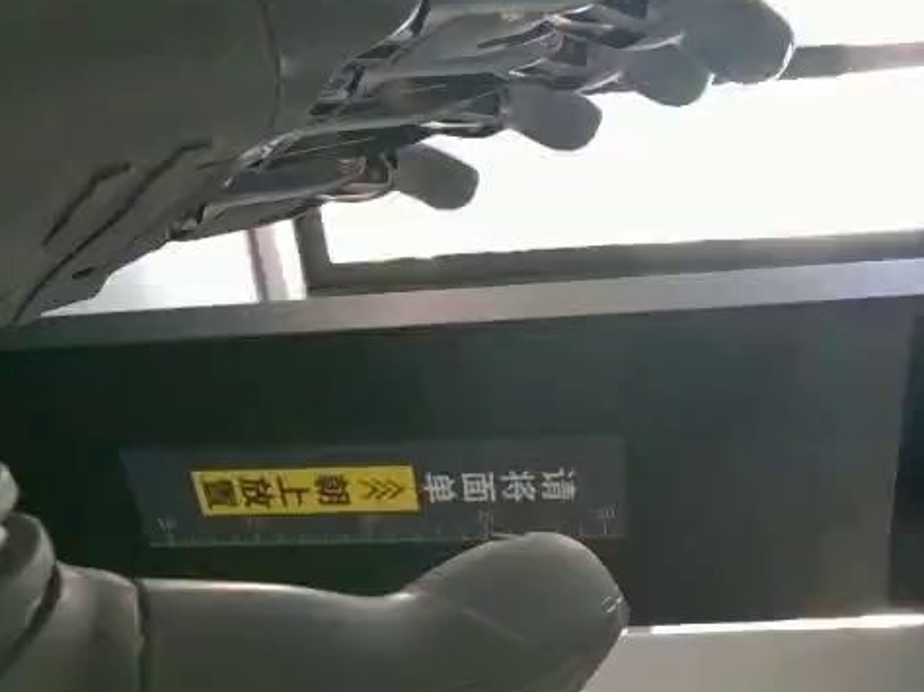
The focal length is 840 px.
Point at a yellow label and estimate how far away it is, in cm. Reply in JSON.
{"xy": [307, 492], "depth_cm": 32.3}
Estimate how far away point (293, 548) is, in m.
0.334
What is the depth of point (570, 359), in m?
0.293
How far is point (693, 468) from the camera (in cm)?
30.7
